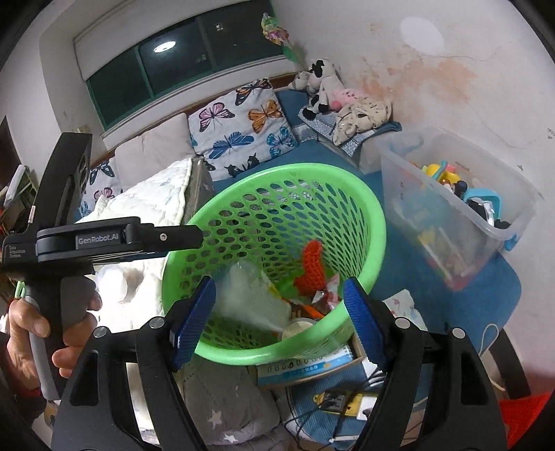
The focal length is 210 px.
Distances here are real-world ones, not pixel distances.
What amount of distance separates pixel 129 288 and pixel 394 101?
1.056 m

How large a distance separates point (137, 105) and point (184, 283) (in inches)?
89.25

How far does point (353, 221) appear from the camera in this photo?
26.3 centimetres

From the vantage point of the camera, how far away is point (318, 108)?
3.444 feet

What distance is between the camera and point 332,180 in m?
0.264

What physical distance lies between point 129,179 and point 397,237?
1471 millimetres

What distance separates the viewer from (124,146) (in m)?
1.077

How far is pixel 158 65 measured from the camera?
4.619 ft

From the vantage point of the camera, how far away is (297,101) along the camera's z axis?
1.205 m

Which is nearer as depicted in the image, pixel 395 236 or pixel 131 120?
pixel 395 236

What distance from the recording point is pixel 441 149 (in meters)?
0.544

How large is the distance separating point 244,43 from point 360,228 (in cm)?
217.2

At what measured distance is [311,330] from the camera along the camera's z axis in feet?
0.450

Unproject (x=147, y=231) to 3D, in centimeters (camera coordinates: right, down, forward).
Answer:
(-8.0, 0.5, 11.2)

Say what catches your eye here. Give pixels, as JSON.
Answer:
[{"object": "clear toy bin", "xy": [458, 208]}]

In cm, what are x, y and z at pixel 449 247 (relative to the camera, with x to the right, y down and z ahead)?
(38.6, 5.4, 36.9)

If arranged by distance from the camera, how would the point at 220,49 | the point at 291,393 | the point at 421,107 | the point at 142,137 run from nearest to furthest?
1. the point at 291,393
2. the point at 421,107
3. the point at 142,137
4. the point at 220,49

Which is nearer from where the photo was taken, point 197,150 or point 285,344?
point 285,344
